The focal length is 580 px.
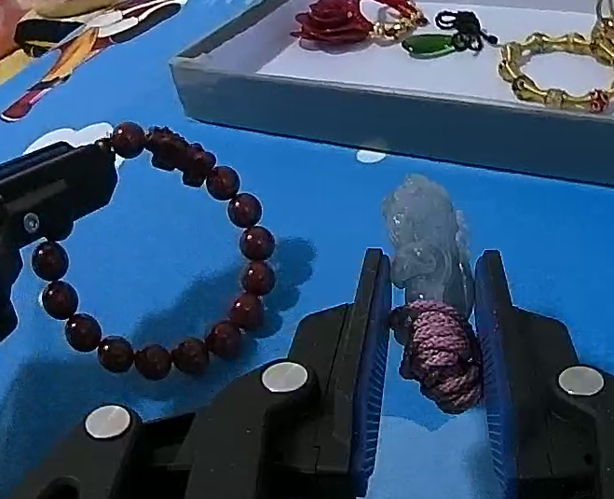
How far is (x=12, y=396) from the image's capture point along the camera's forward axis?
0.186m

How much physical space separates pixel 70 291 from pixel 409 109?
0.464 feet

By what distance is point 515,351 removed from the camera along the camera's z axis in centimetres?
8.6

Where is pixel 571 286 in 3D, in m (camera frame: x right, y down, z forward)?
(0.082, 0.014, 0.168)

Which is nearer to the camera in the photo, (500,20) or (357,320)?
(357,320)

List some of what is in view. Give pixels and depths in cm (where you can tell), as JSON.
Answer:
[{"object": "translucent pale stone pendant", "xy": [428, 246], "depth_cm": 12.2}, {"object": "matt grey cardboard tray", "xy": [484, 138], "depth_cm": 20.7}, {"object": "bracelet", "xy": [167, 260]}]

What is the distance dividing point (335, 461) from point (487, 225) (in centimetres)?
14.4

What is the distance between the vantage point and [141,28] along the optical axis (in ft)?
1.432

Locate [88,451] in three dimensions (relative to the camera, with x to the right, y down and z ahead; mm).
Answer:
(-30, 28, 70)

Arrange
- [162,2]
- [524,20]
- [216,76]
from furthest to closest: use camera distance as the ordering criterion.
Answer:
[162,2]
[524,20]
[216,76]

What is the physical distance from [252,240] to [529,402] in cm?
12.8

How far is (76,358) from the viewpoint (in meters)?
0.195

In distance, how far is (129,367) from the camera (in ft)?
0.613

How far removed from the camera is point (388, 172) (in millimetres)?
232

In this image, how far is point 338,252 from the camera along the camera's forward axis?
0.206 m

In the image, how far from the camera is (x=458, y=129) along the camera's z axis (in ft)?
0.687

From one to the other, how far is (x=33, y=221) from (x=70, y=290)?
0.108 feet

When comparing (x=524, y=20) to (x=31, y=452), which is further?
(x=524, y=20)
